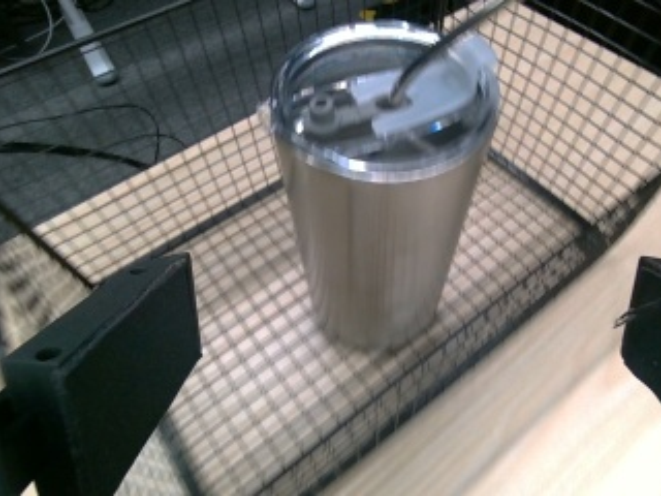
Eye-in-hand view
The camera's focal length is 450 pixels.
the spot at (447, 432) depth from viewpoint: 260 mm
depth reading for the steel tumbler seen at (381, 195): 173 mm
the spot at (405, 52) distance to camera: 206 mm
the spot at (405, 296) distance from lens: 238 mm
the spot at (85, 282) depth (from camera): 316 mm
the spot at (399, 335) depth estimate: 277 mm
farther object (the spot at (608, 418) | the spot at (484, 120)): The spot at (608, 418)
